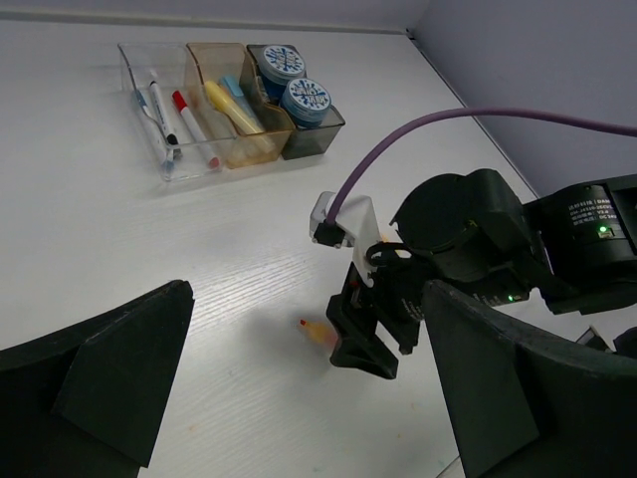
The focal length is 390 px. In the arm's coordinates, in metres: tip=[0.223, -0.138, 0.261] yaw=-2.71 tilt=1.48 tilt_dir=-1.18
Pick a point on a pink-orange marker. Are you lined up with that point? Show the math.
Pink-orange marker: at (206, 149)
Spot straight below the gripper: (208, 409)
Gap right in the picture ≈ -0.049 m
Gap up in the picture ≈ 0.260 m
Picture right, in the arm's axes = (cos(yaw), sin(yaw)) = (cos(-2.71), sin(-2.71)) = (-0.908, -0.418)
Picture up, in the arm's axes = (-sin(yaw), cos(yaw)) = (0.418, -0.908)
Move = gap right * picture right + gap up * picture up = -0.049 * (-0.908, -0.418) + 0.260 * (0.418, -0.908) = (0.153, -0.216) m
New position = tip + move = (0.223, -0.138) + (0.153, -0.216) = (0.376, -0.354) m
Distance to move = sqrt(0.153^2 + (-0.216)^2) = 0.265 m
Lined up (within 0.02 m)? 0.265 >= 0.02, so no
